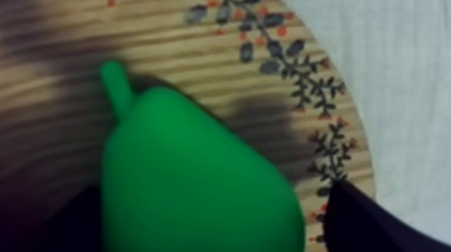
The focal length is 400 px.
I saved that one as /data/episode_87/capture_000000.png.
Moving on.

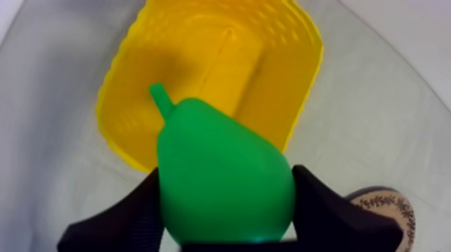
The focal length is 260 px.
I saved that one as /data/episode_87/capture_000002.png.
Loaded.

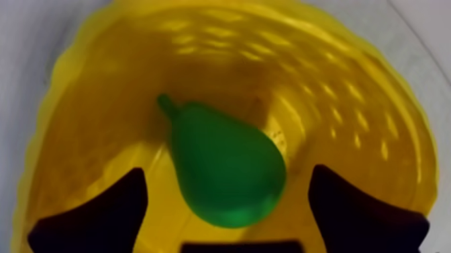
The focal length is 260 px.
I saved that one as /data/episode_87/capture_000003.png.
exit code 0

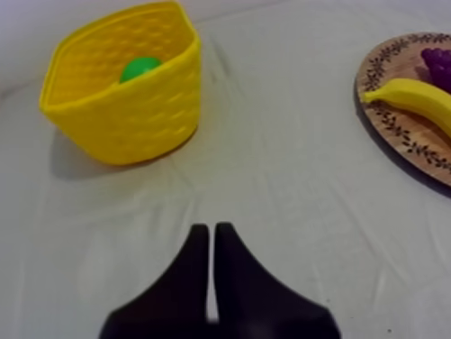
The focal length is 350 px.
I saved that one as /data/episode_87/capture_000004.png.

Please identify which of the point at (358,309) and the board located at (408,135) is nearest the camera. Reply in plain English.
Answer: The point at (358,309) is closer to the camera.
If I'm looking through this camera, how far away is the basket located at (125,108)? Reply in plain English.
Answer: Roughly 0.347 m from the viewpoint.
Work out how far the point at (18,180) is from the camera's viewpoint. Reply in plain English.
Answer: It's roughly 0.462 m from the lens.
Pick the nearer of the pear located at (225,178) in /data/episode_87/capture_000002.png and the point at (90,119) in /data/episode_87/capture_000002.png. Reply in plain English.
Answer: The closer one is the pear located at (225,178) in /data/episode_87/capture_000002.png.
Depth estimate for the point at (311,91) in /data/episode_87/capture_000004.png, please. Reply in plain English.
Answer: Approximately 0.457 m.
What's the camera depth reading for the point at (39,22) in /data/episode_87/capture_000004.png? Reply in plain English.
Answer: It's about 0.591 m away.
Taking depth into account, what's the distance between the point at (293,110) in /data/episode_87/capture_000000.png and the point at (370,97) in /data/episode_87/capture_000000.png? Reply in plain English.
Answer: 0.059 m or so.
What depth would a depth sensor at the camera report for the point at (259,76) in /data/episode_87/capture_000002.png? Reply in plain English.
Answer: Maybe 0.344 m.
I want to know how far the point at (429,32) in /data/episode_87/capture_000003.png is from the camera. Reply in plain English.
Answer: 0.203 m or so.
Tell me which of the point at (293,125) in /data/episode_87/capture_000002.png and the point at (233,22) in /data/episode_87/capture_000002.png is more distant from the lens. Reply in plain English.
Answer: The more distant is the point at (233,22) in /data/episode_87/capture_000002.png.
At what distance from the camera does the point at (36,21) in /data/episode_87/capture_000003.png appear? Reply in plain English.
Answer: The point at (36,21) in /data/episode_87/capture_000003.png sits about 0.155 m away.
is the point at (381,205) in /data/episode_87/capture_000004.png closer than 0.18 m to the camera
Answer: No.
